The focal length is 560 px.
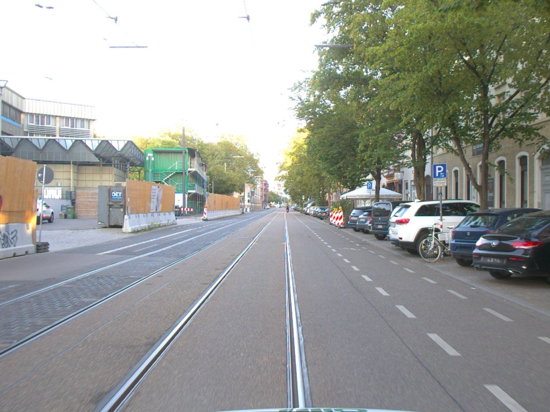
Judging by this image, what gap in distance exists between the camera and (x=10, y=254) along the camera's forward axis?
1756 centimetres

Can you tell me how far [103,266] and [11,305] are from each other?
5416 mm

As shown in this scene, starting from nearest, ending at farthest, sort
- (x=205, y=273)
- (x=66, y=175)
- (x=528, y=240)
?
(x=528, y=240), (x=205, y=273), (x=66, y=175)

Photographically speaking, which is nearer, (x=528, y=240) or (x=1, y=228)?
(x=528, y=240)

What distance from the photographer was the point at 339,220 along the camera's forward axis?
3996 cm

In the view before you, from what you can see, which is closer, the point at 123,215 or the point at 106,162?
the point at 123,215

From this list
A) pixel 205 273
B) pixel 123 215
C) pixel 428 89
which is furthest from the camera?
pixel 123 215

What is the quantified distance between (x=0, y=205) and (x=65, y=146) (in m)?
53.7

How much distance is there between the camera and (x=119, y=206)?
3689 cm

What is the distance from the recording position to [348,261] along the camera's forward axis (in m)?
15.8

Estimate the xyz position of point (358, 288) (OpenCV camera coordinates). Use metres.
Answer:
(1.56, 1.48, 10.42)

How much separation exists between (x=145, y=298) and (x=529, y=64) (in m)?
10.6

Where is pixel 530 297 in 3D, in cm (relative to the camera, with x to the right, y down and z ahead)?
(449, 153, 960)

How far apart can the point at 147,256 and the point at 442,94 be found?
35.0 ft

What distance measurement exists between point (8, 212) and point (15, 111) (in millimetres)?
67837

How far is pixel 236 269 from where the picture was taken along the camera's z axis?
13.5 m

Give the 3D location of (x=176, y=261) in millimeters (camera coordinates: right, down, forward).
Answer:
(-2708, 1469, 15396)

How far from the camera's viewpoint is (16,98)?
254 feet

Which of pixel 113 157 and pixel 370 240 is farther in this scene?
pixel 113 157

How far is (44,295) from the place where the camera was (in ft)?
31.7

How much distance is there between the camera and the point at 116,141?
67.5 metres

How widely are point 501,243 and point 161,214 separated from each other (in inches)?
1304

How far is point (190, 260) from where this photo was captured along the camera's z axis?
15739mm
